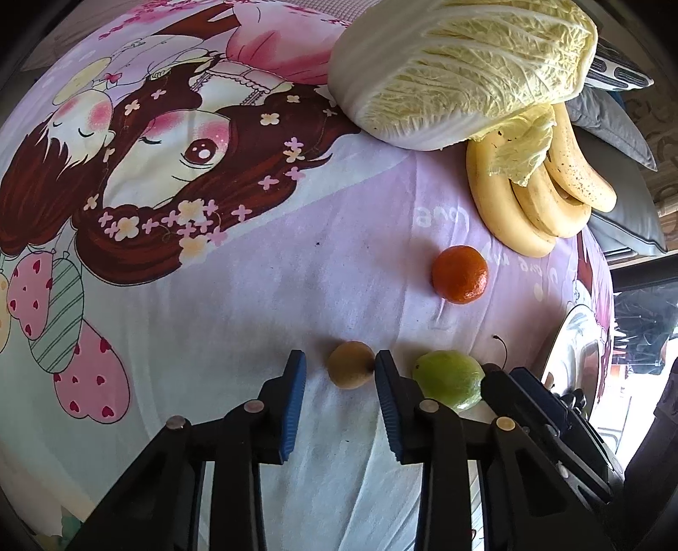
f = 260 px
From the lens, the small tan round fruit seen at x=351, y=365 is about 122 millimeters away.
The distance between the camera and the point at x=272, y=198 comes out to 137 millimeters.
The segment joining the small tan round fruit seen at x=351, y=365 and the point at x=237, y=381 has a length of 59 millimeters.
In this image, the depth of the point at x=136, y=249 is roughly 110 millimeters.
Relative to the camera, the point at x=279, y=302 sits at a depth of 132 millimeters.
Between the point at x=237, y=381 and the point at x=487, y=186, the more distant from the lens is the point at x=487, y=186.
